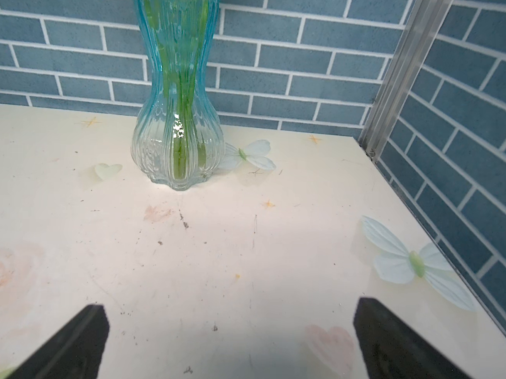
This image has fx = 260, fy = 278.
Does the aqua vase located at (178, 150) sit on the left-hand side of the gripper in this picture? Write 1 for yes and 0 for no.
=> 1
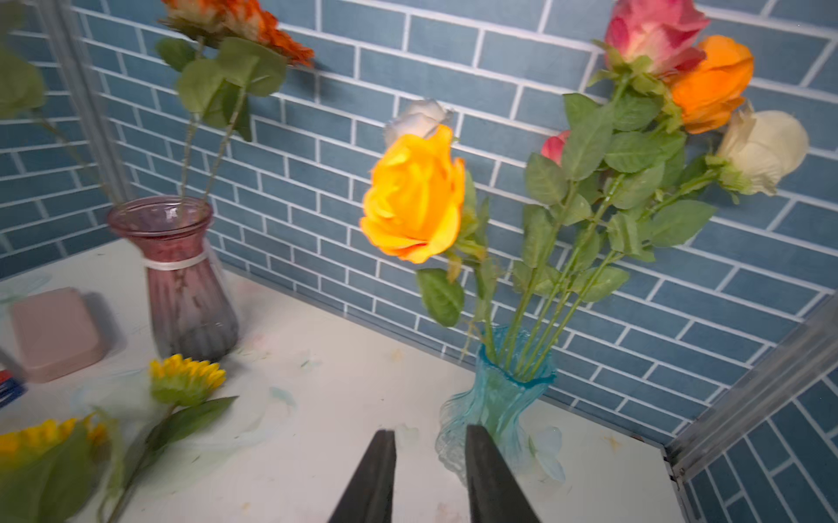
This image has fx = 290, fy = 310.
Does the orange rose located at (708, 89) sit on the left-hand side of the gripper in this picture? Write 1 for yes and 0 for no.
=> 0
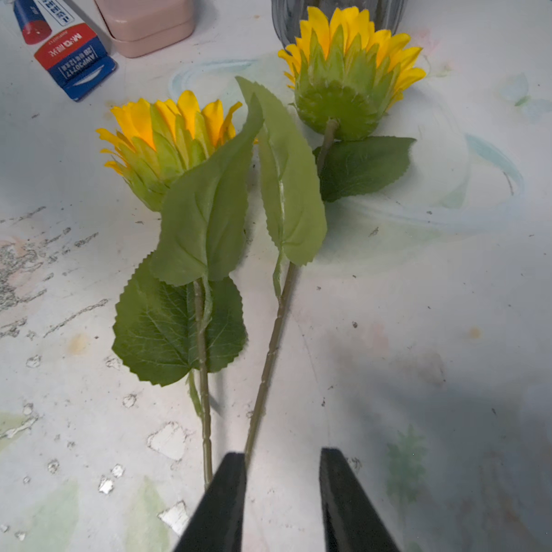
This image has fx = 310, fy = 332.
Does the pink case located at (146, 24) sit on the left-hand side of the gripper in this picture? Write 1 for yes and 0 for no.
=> 1
